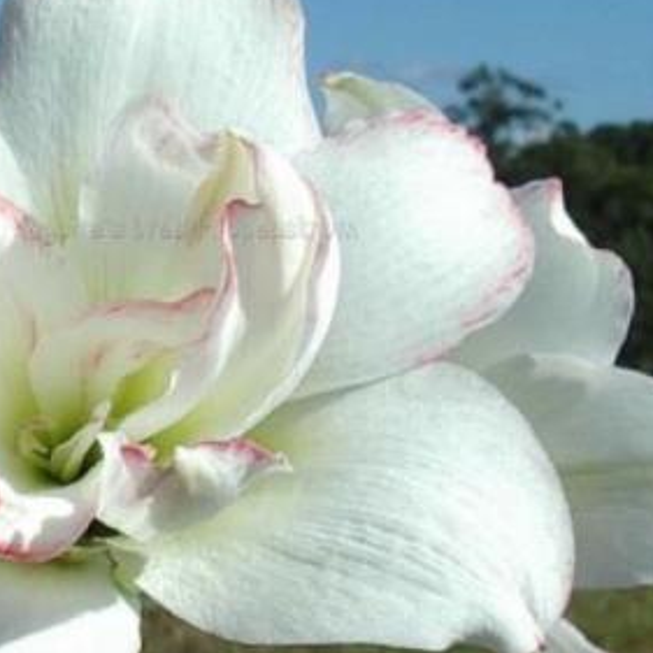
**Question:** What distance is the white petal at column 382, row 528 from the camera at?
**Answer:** about 19.3 in

